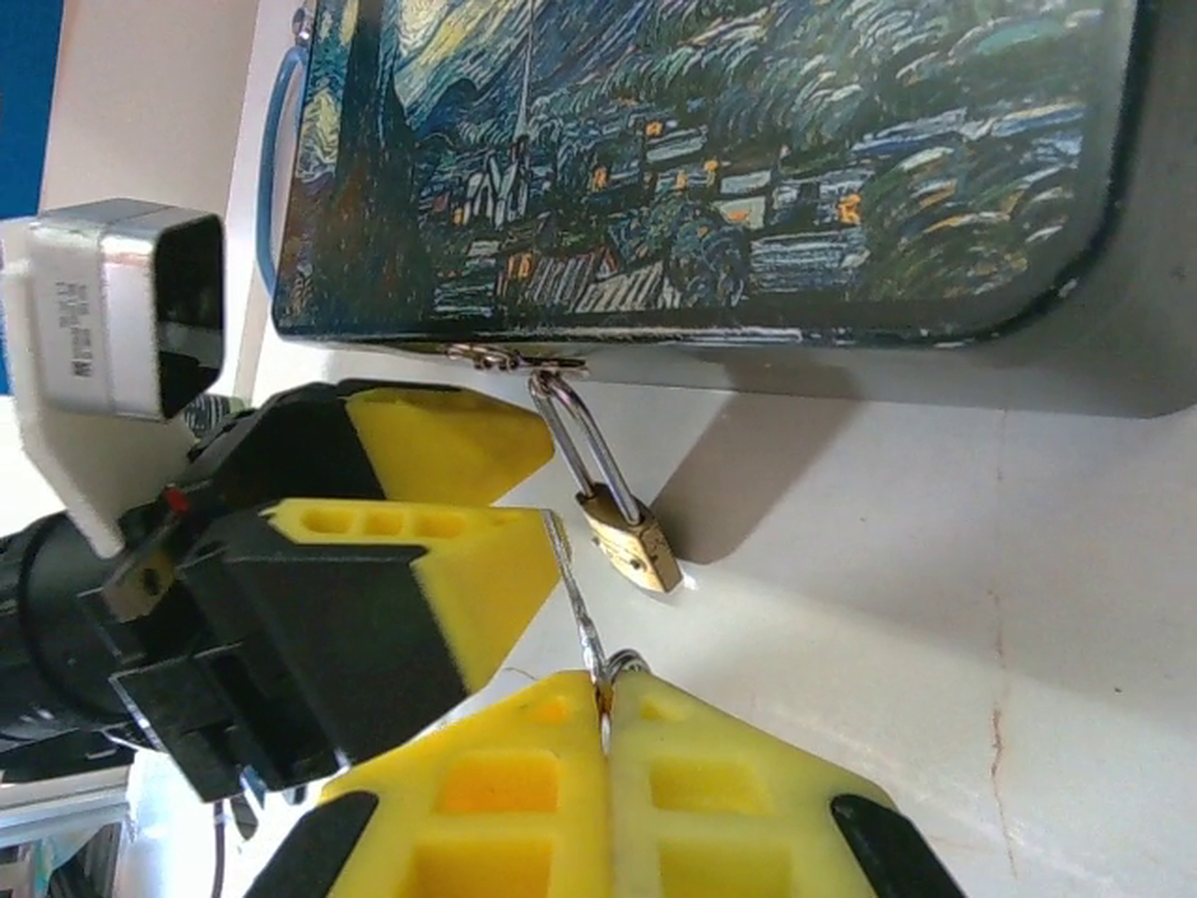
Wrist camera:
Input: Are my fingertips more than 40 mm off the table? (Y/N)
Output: Y
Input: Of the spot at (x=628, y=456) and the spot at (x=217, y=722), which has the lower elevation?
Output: The one that's lower is the spot at (x=628, y=456).
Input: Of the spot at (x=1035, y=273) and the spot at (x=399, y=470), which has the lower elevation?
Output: Of the spot at (x=1035, y=273) and the spot at (x=399, y=470), the spot at (x=399, y=470) is lower.
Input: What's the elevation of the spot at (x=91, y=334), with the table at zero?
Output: Relative to the table, the height of the spot at (x=91, y=334) is 145 mm.
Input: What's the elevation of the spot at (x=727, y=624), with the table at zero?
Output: Measured up from the table, the spot at (x=727, y=624) is at 0 mm.
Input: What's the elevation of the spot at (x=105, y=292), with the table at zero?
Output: The spot at (x=105, y=292) is 144 mm above the table.
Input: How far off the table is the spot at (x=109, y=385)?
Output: Relative to the table, the height of the spot at (x=109, y=385) is 141 mm.
